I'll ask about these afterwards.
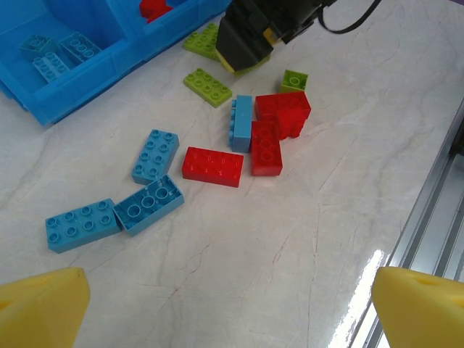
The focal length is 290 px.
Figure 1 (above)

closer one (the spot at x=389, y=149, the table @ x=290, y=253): table @ x=290, y=253
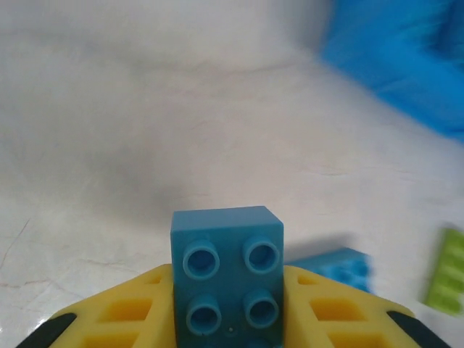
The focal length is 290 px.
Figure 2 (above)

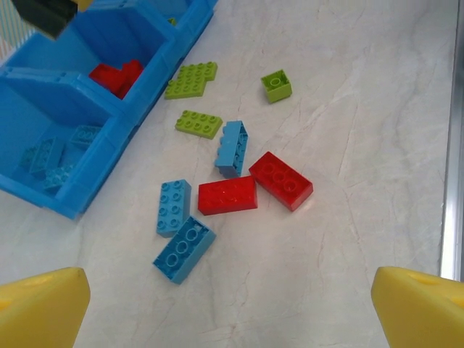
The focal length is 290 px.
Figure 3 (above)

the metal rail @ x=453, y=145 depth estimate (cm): 28.2
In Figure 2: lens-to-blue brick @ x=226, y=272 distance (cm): 7.5
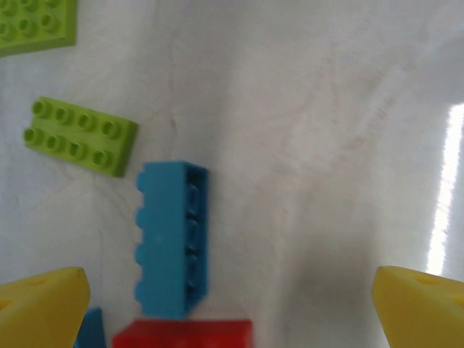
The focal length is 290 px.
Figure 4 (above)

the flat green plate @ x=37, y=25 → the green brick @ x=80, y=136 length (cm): 7.9
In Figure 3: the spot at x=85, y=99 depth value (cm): 36.8
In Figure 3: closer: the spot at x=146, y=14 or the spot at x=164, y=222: spot at x=164, y=222
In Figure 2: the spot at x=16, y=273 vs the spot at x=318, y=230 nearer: spot at x=16, y=273
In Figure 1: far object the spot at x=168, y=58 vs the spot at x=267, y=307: spot at x=168, y=58
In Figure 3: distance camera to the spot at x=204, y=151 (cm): 37.6
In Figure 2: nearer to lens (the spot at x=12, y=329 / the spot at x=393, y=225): spot at x=12, y=329
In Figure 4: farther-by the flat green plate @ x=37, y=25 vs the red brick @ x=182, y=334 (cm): 4.5
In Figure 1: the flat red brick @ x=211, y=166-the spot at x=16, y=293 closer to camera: spot at x=16, y=293
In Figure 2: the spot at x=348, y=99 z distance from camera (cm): 19.6
